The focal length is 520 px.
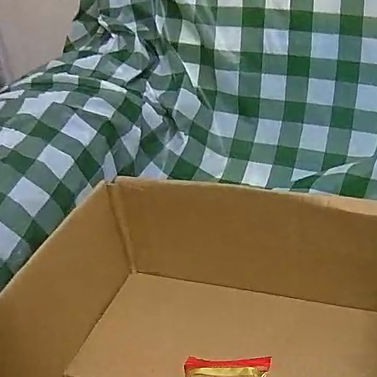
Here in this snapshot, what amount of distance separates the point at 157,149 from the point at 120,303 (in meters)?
0.246

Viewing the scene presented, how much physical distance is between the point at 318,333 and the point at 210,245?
4.51 inches

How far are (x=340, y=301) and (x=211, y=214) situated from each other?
0.127 meters

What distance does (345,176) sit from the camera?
1.791 feet

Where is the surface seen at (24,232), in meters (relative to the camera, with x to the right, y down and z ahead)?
(-0.144, 0.034, 0.449)

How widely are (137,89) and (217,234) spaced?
28.2cm

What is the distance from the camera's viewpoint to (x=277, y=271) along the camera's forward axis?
16.65 inches

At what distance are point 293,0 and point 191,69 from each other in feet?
0.516

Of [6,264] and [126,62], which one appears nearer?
[6,264]

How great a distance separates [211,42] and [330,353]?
1.399 feet

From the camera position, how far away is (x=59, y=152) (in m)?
0.521

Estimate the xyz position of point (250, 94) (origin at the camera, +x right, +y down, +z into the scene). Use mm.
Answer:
(76, -119, 656)

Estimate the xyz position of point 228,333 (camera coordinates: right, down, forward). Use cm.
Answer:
(3.1, 11.3, 40.5)

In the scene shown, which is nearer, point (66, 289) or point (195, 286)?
point (66, 289)

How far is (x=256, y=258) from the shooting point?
16.77 inches

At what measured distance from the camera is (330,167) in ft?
1.979

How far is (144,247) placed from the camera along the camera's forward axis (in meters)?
0.464

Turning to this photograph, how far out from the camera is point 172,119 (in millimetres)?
652

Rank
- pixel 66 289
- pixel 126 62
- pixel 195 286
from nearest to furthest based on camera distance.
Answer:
pixel 66 289 → pixel 195 286 → pixel 126 62

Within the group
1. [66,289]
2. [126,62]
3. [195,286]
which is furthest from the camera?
[126,62]

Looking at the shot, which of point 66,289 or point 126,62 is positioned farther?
point 126,62

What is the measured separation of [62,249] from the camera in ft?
1.265

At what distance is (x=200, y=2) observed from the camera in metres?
0.649
